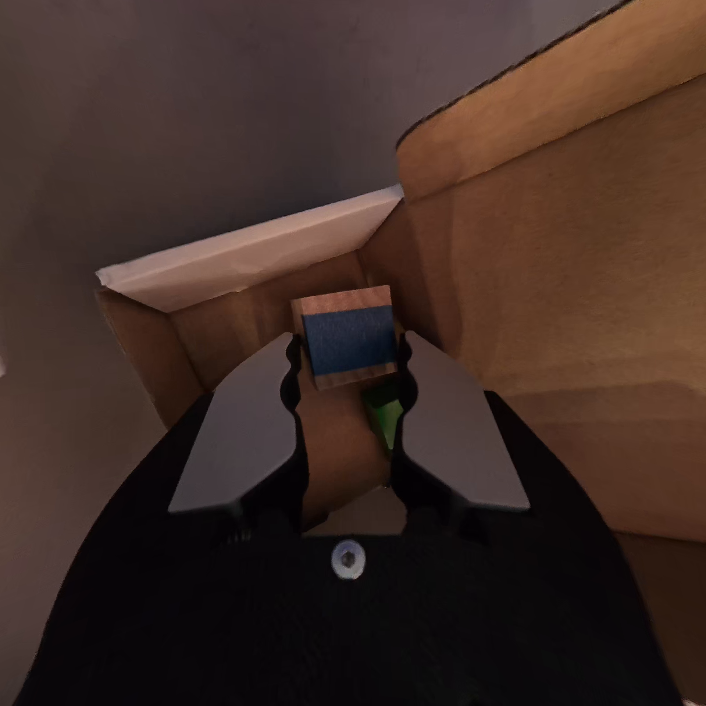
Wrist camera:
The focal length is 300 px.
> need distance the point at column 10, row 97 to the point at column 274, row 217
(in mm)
Straight line: 102 mm.
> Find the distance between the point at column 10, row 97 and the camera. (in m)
Roughly 0.113 m from the viewpoint.
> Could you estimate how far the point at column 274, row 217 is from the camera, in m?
0.147 m or so.
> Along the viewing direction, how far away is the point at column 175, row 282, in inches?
Around 4.0 in.
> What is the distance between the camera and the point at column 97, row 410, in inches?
About 5.4 in from the camera.
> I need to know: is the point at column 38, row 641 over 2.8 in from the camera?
Yes.
